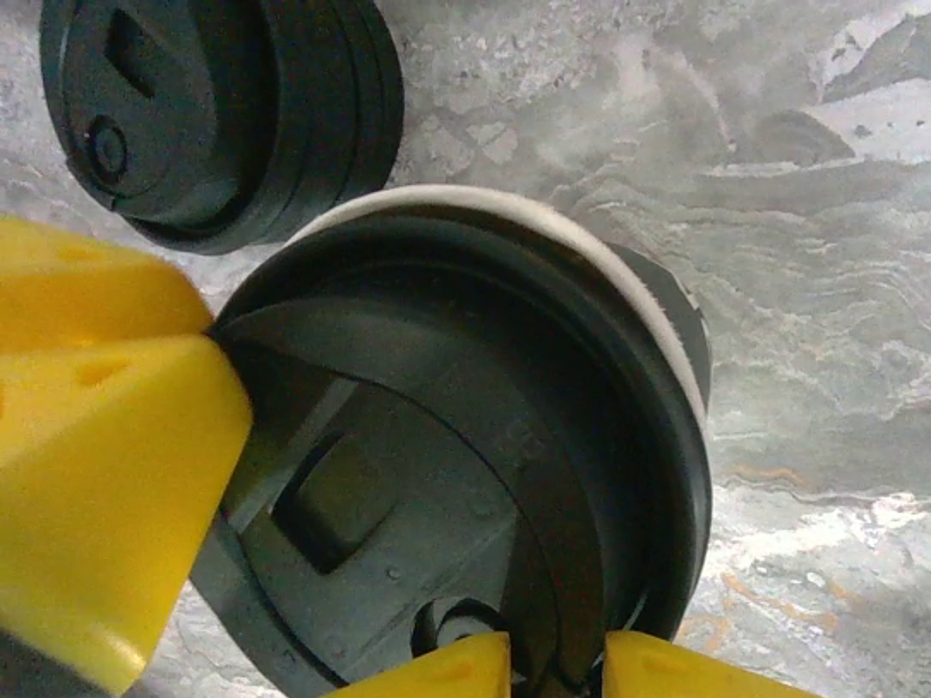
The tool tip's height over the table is 125 mm.
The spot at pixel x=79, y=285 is 136 mm above the table.
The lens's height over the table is 200 mm.
